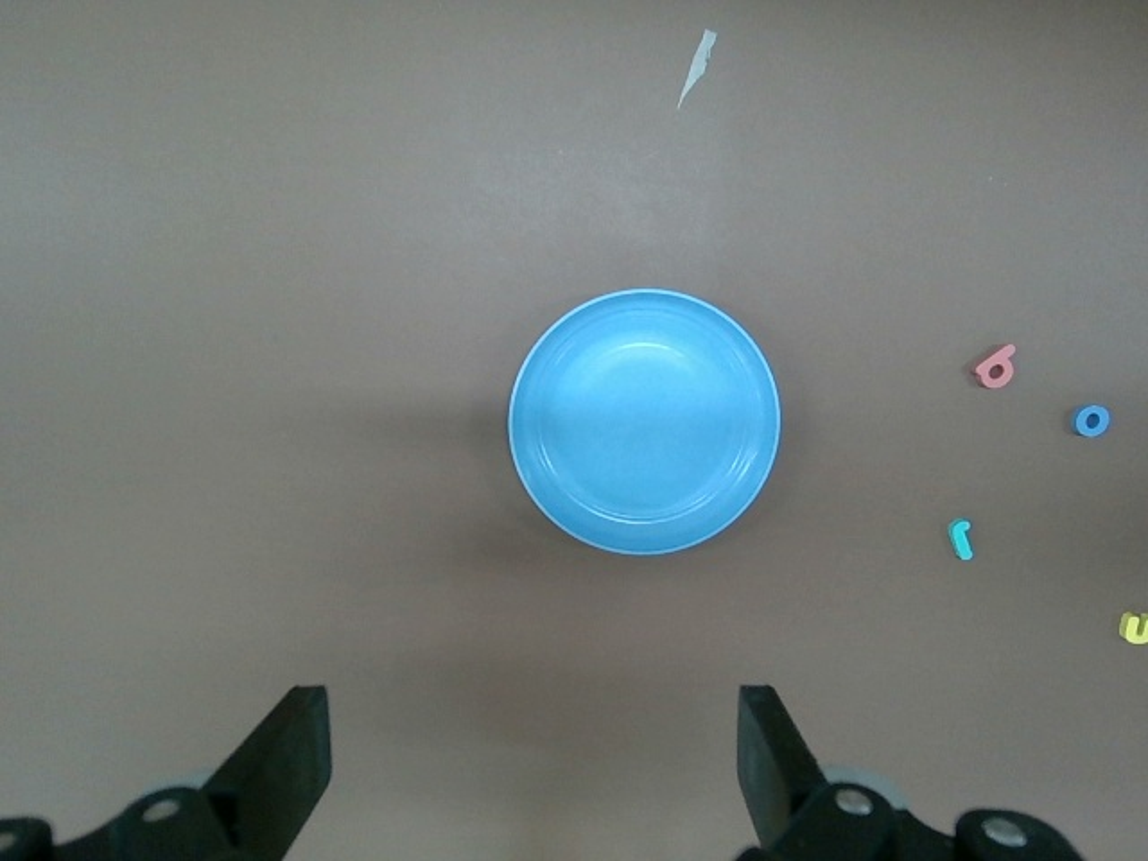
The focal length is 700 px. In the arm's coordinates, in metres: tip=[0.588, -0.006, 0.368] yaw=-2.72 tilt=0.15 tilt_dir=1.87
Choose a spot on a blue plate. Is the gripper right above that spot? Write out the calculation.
Blue plate: pixel (643, 402)
Where the gripper would land: (573, 407)
Offset right in the picture ≈ 0.052 m
Offset up in the picture ≈ 0.002 m
Picture right, in the arm's axes = (cos(yaw), sin(yaw)) = (cos(-2.72), sin(-2.72)) = (-0.912, -0.409)
Picture up, in the arm's axes = (-sin(yaw), cos(yaw)) = (0.409, -0.912)
Move = offset right · picture right + offset up · picture up = 0.052 · (-0.912, -0.409) + 0.002 · (0.409, -0.912) = (-0.047, -0.023) m
New position = tip + move = (0.588, -0.006) + (-0.047, -0.023) = (0.541, -0.029) m
Distance to move = √((-0.047)² + (-0.023)²) = 0.052 m
Lined up (within 0.02 m)? 0.052 ≥ 0.02, so no
